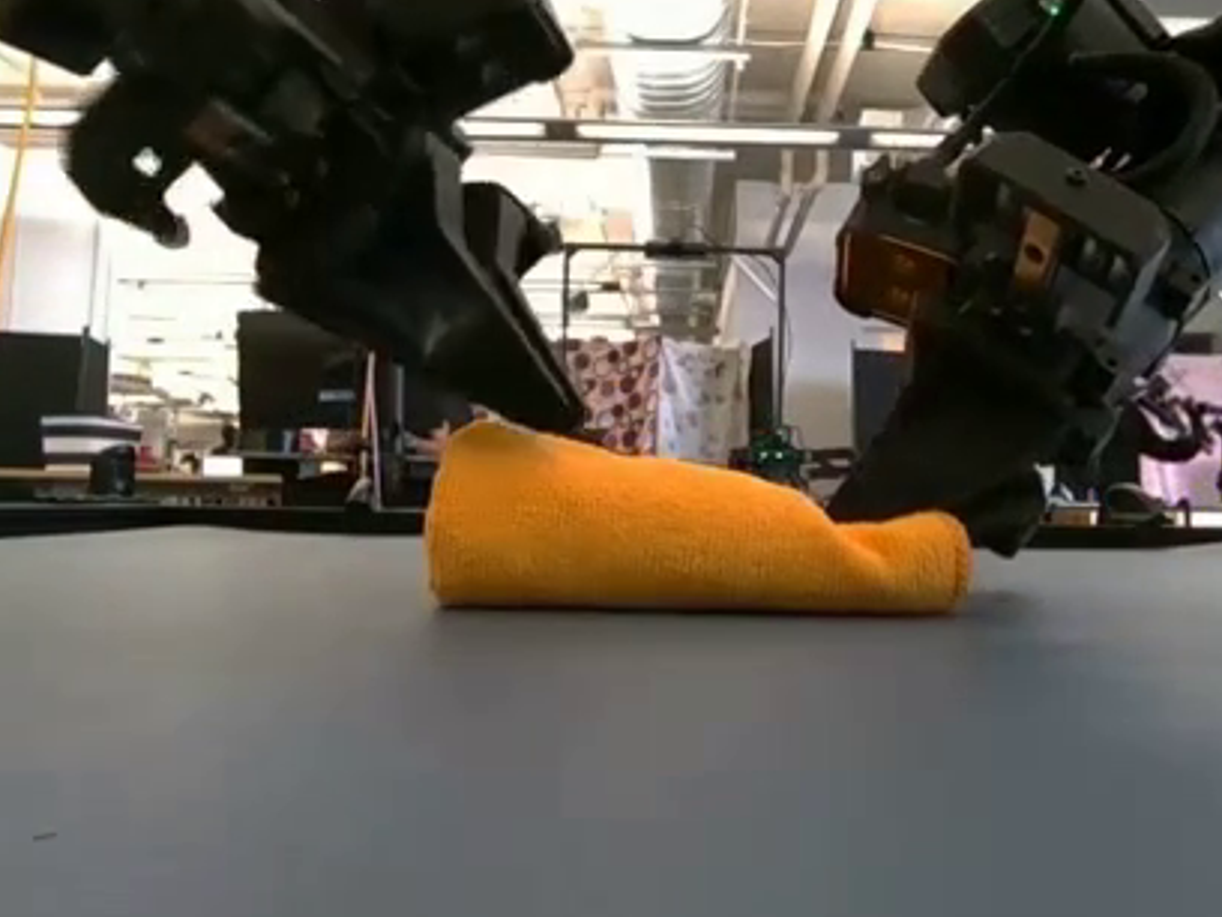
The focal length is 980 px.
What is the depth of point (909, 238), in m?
0.33
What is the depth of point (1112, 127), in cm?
34.1
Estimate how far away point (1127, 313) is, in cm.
24.6
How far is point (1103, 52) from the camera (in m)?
0.33
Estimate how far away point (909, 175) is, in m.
0.32
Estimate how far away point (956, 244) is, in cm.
32.6
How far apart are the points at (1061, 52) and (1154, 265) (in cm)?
13.0
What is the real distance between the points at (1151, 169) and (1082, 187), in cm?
11.3
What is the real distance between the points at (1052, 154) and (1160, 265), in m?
0.04
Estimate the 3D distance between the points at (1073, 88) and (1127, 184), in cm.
10.6
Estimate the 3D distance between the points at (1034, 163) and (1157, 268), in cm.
4.0
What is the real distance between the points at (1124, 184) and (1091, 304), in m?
0.07
